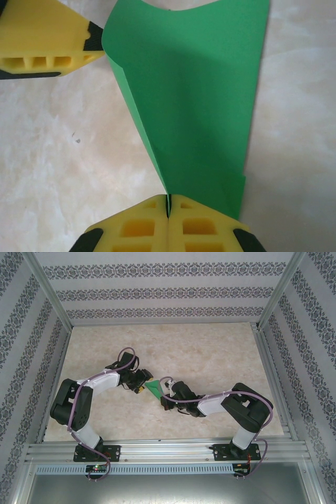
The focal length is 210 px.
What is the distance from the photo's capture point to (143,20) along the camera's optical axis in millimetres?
143

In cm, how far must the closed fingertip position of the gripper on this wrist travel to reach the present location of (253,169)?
4.2

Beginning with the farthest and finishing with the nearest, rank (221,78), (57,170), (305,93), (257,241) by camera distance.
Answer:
(57,170) > (221,78) > (305,93) > (257,241)

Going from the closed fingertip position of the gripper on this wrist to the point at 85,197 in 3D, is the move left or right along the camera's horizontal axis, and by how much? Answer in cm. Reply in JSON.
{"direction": "left", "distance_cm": 6.0}

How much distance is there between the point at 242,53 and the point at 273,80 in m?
0.022

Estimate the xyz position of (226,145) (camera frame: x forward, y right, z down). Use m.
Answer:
(0.104, 0.030, 0.009)

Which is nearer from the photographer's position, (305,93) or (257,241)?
(257,241)

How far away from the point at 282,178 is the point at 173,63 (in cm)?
8.8

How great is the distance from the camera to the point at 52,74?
0.133 m

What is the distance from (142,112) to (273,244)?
88mm

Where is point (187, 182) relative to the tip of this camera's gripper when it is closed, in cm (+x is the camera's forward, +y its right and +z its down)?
(1.3, 0.9, -0.7)

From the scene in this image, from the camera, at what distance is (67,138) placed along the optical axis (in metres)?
0.175

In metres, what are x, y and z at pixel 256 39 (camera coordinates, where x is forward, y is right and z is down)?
(0.109, 0.047, -0.047)

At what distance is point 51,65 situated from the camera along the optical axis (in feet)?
0.404

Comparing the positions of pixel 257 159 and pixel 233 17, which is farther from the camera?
pixel 233 17

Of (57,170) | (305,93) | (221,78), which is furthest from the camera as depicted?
(57,170)

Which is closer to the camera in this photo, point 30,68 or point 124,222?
point 124,222

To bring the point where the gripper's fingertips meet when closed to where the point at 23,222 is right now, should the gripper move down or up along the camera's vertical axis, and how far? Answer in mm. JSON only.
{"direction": "down", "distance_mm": 47}

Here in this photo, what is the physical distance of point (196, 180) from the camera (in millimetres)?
106

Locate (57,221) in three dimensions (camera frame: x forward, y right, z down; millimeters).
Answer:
(156, -84, 71)

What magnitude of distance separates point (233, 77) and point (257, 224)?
0.072 m

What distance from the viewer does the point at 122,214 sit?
7.3cm

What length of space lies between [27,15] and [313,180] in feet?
0.535

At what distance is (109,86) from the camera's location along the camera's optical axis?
0.538ft

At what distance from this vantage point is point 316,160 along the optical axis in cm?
8.4

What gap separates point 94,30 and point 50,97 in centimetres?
11.3

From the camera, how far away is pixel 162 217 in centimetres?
7.0
